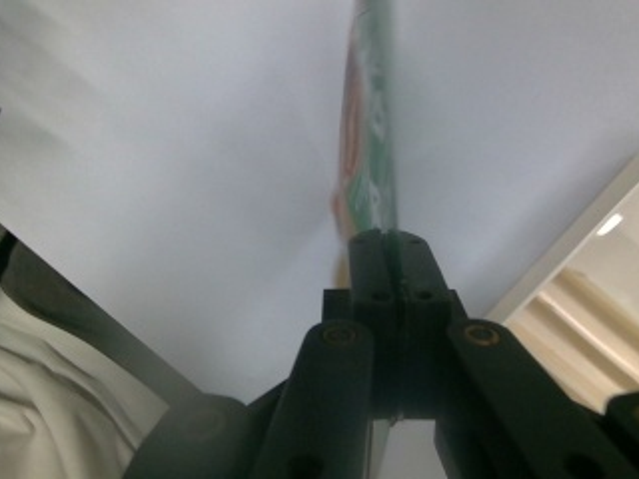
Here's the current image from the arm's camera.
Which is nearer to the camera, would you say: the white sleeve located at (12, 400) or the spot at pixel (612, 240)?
spot at pixel (612, 240)
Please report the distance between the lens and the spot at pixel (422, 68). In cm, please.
28.7
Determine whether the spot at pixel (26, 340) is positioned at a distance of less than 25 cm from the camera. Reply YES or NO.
NO
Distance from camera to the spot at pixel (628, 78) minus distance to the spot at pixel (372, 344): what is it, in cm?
19.5
